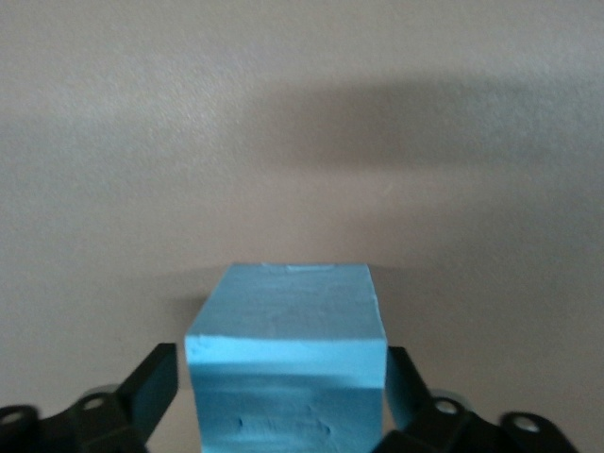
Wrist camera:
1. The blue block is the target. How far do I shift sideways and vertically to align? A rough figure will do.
Slide 1 cm right and 4 cm up.
